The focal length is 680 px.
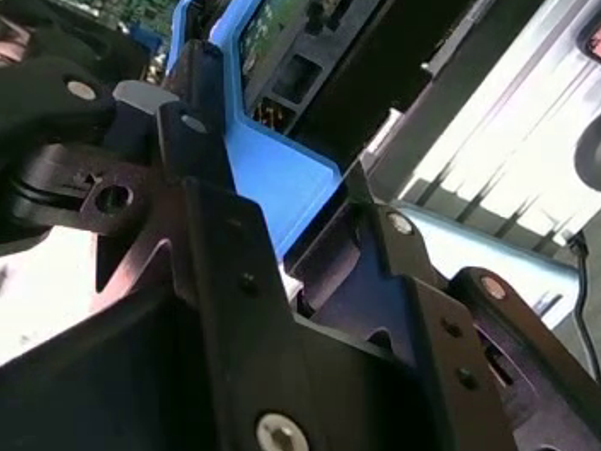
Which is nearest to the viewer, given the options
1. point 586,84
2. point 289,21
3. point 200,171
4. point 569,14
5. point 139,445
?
point 139,445

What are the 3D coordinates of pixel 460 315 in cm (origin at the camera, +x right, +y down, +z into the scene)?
(2.3, 1.3, 10.6)

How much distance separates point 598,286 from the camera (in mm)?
1838

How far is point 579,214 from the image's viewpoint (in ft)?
1.942

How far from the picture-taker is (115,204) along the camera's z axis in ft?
0.356

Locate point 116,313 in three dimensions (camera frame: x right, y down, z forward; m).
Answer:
(-0.022, 0.010, 0.079)

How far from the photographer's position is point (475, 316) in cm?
12.2

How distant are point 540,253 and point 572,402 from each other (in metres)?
0.520

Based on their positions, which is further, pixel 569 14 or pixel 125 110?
pixel 569 14

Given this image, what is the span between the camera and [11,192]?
98 millimetres

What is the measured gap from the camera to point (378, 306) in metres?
0.112

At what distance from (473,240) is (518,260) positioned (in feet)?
0.158

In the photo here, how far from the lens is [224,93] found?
13.8cm

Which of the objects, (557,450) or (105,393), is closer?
(105,393)

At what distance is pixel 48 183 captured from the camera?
102 millimetres

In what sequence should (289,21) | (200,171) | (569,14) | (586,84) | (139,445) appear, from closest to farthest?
(139,445) → (200,171) → (289,21) → (569,14) → (586,84)

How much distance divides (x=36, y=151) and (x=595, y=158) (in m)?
0.528

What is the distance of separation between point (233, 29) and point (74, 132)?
67 mm

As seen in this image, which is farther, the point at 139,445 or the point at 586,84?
the point at 586,84

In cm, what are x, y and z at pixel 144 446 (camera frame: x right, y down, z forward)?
(-1.5, 2.2, 6.7)

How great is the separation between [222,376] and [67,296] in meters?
0.554

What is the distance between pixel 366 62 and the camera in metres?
0.134
